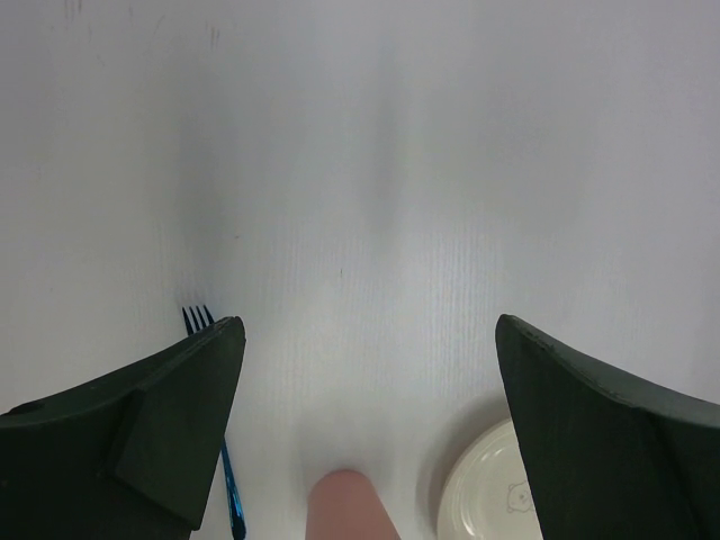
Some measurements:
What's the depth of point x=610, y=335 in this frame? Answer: 409mm
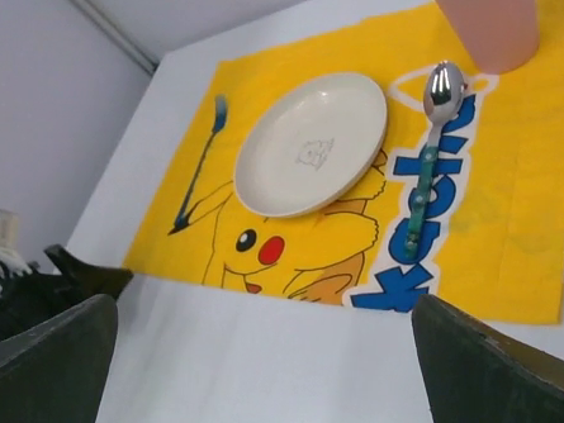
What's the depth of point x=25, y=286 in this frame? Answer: 528mm
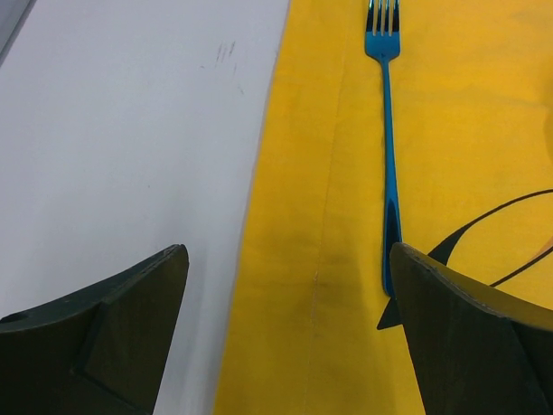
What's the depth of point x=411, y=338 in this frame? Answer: 123mm
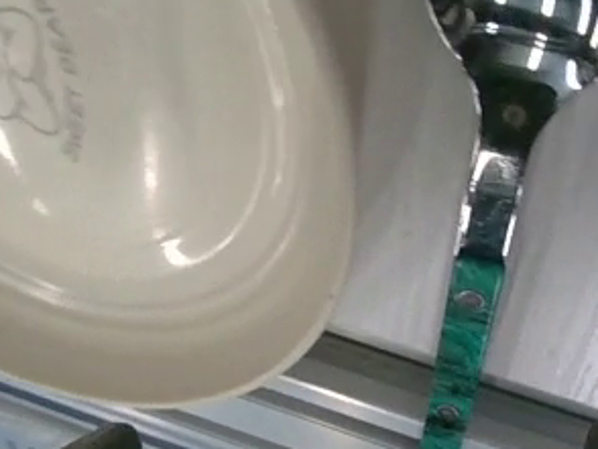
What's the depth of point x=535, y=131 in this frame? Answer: 154mm
